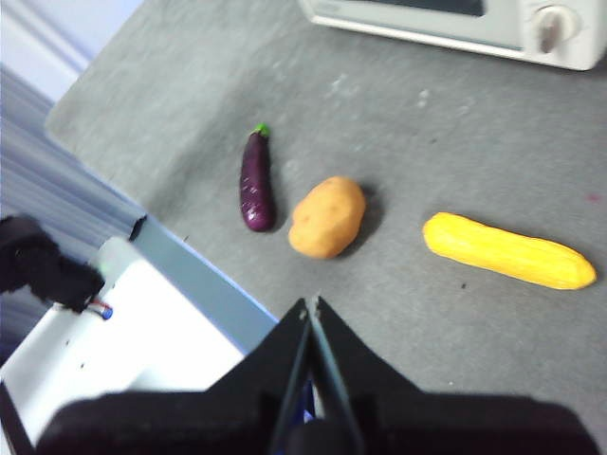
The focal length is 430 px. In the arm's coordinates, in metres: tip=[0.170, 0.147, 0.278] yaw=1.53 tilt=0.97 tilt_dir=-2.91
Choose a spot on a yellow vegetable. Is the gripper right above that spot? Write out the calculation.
Yellow vegetable: at (538, 261)
Spot straight below the gripper: (430, 419)
Offset right in the image ≈ 0.103 m
Offset up in the image ≈ 0.103 m
Image right, in the arm's axes = (cos(yaw), sin(yaw)) = (cos(1.53), sin(1.53)) = (0.041, 0.999)
Image up, in the arm's axes = (-sin(yaw), cos(yaw)) = (-0.999, 0.041)
Move = offset right × image right + offset up × image up = 0.103 × (0.041, 0.999) + 0.103 × (-0.999, 0.041) = (-0.099, 0.107) m
New position = tip + move = (0.170, 0.147) + (-0.099, 0.107) = (0.071, 0.254) m
Length of the move = √((-0.099)² + 0.107²) = 0.146 m
Lined up (within 0.02 m)? 0.146 ≥ 0.02, so no
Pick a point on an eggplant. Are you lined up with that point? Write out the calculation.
Eggplant: at (258, 208)
Spot straight below the gripper: (430, 419)
Offset right in the image ≈ -0.153 m
Offset up in the image ≈ 0.220 m
Image right, in the arm's axes = (cos(yaw), sin(yaw)) = (cos(1.53), sin(1.53)) = (0.041, 0.999)
Image up, in the arm's axes = (-sin(yaw), cos(yaw)) = (-0.999, 0.041)
Move = offset right × image right + offset up × image up = -0.153 × (0.041, 0.999) + 0.220 × (-0.999, 0.041) = (-0.226, -0.144) m
New position = tip + move = (0.170, 0.147) + (-0.226, -0.144) = (-0.056, 0.003) m
Length of the move = √((-0.226)² + (-0.144)²) = 0.268 m
Lined up (within 0.02 m)? 0.268 ≥ 0.02, so no
